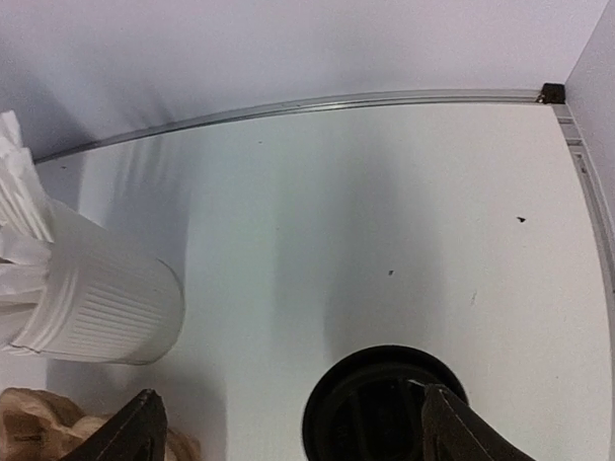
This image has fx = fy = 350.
For my depth test, please say which of point 475,170 and point 97,193 is the farther object.
point 97,193
For my depth test, please say which of point 420,343 and point 223,190 is the farther object.
point 223,190
For my depth test, please say which of point 356,272 and point 239,178 is the farther object.
point 239,178
please estimate depth for point 518,39
(Unit: m)
0.267
Give me the direct distance from point 223,190 to point 239,178. (Unit: m)
0.019
